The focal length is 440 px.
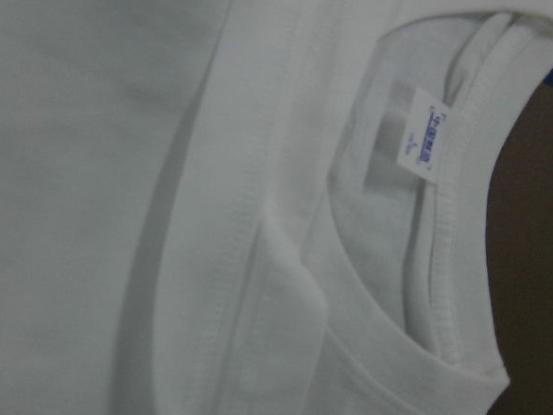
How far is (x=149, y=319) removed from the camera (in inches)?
5.70

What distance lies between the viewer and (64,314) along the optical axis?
0.139 meters

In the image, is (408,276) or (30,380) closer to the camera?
(30,380)

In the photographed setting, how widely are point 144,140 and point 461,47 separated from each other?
5.14 inches

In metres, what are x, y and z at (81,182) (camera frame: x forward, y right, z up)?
(0.141, -0.062, 0.008)

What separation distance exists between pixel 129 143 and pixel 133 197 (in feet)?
0.058

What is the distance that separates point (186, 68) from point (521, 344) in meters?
0.172

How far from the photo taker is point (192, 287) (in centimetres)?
14.8

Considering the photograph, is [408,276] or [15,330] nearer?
[15,330]

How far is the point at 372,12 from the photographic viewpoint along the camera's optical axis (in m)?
0.168

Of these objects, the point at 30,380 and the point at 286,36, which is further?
the point at 286,36

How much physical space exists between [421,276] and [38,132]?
0.142 metres

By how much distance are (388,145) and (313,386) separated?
3.66 inches

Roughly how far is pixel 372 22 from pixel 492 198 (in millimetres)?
87

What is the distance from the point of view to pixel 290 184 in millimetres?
154

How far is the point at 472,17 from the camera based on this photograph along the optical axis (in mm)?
179

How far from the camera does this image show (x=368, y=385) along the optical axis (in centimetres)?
16.1

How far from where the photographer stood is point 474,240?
0.565ft

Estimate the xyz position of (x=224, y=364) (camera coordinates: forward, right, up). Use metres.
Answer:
(0.150, -0.018, -0.054)

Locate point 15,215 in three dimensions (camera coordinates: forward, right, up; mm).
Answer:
(137, -81, -2)

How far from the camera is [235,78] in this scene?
0.152 metres
